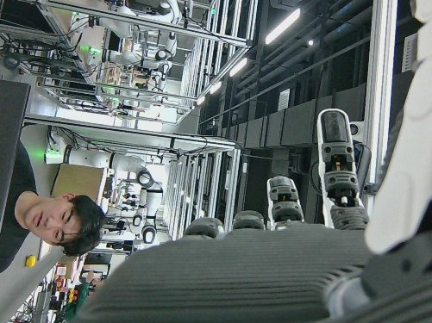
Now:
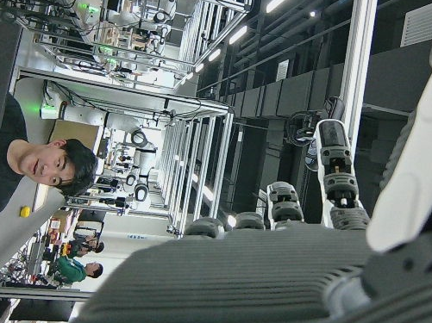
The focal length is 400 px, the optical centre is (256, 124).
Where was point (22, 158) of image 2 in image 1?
[28, 211]
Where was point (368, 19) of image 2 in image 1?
[388, 58]
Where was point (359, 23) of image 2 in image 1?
[379, 63]
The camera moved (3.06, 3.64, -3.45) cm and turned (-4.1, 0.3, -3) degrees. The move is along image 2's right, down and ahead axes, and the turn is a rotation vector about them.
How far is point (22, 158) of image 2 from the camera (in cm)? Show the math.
In image 1: (28, 211)
Lens distortion: small
Corrected for the turn = (28, 211) rotated by (4.1, -0.3, 3) degrees = (24, 170)
Parallax in y = 170 - 158 = 12 px
Pixels from centre = 170 - 124 = 46 px
Depth = (focal length · move down - pixels from centre · move ahead) / parallax = (400 · 3.64 - 46 · (-3.45)) / 12 = (1456 - (-158.7)) / 12 = 1614.7 / 12 = 134.6 cm
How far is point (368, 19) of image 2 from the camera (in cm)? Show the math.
In image 1: (388, 58)
Lens distortion: small
Corrected for the turn = (388, 58) rotated by (4.1, -0.3, 3) degrees = (392, 35)
Parallax in x = 392 - 368 = 24 px
Pixels from centre = 392 - 256 = 136 px
Depth = (focal length · move right - pixels from centre · move ahead) / parallax = (400 · 3.06 - 136 · (-3.45)) / 24 = (1224 - (-469.2)) / 24 = 1693.2 / 24 = 70.5 cm
